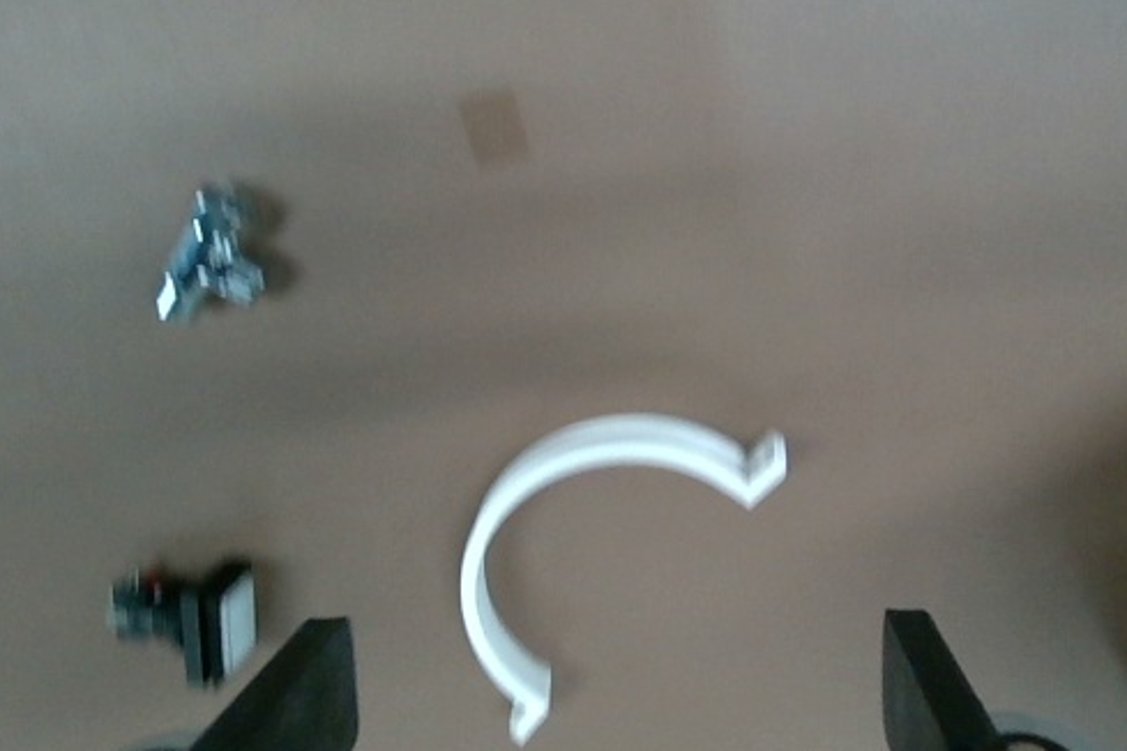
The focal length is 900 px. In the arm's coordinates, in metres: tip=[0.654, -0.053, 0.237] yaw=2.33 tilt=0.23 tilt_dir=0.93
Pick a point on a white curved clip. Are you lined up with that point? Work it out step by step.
White curved clip: pixel (664, 443)
Where the gripper would land: (632, 266)
Gap right in the image: about 0.012 m
Gap up in the image: about -0.080 m
Image right, in the arm's axes = (cos(yaw), sin(yaw)) = (cos(2.33), sin(2.33)) = (-0.688, 0.725)
Image up, in the arm's axes = (-sin(yaw), cos(yaw)) = (-0.725, -0.688)
Move = gap right * image right + gap up * image up = 0.012 * (-0.688, 0.725) + (-0.080) * (-0.725, -0.688) = (0.050, 0.064) m
New position = tip + move = (0.654, -0.053) + (0.050, 0.064) = (0.704, 0.011) m
Distance to move = sqrt(0.050^2 + 0.064^2) = 0.081 m
Lined up (within 0.02 m)? 0.081 >= 0.02, so no
